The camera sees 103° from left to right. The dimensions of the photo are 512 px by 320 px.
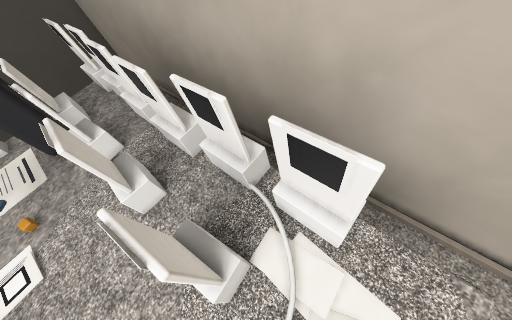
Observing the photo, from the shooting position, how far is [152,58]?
2067mm

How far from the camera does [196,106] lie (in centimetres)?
56.5

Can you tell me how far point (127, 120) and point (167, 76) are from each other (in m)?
1.251

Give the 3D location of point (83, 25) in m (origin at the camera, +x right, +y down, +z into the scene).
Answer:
(-2.034, -1.586, 2.432)

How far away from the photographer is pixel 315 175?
0.422 metres

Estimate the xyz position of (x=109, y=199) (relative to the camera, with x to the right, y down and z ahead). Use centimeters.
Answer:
(-61.1, 16.5, 86.1)

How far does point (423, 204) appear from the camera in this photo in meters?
1.085

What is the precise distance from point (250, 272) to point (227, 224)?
0.546 feet

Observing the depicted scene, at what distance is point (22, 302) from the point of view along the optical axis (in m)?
0.697

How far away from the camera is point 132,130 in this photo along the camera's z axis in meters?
1.077

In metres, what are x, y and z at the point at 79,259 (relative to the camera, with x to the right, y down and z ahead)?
(-0.634, 0.357, 0.741)

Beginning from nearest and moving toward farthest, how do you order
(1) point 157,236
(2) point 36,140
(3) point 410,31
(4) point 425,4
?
(1) point 157,236 < (4) point 425,4 < (3) point 410,31 < (2) point 36,140

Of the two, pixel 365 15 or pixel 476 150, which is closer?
pixel 365 15

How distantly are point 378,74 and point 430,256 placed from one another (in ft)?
3.439

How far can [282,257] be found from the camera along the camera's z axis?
1.988 feet

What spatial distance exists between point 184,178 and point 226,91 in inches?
37.24

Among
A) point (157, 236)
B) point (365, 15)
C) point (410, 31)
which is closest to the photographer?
point (157, 236)

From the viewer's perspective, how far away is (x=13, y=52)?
2133mm

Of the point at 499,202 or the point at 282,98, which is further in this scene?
the point at 282,98

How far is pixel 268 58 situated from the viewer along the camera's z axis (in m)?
1.031

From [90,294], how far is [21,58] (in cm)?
290.5

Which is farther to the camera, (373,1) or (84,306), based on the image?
(84,306)

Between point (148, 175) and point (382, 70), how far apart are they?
92.7cm
